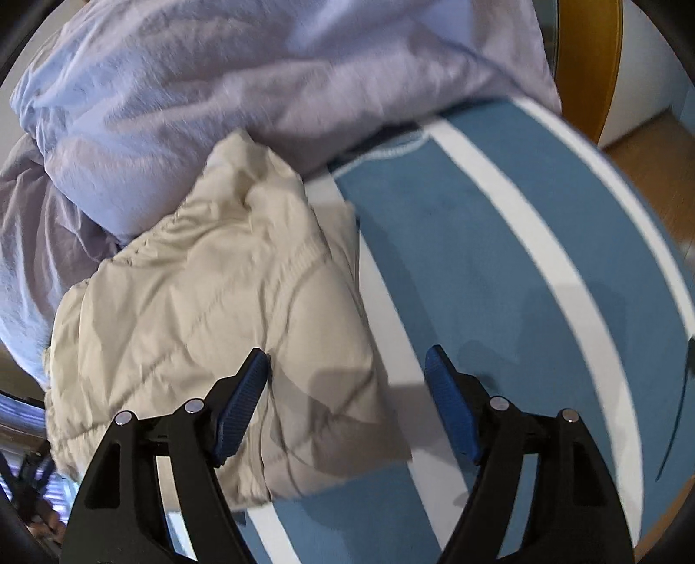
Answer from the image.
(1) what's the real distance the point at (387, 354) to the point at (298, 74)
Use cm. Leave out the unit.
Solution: 22.4
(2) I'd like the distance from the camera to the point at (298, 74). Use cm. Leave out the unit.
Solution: 16.8
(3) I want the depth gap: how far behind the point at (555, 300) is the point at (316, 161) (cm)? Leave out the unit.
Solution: 9.0
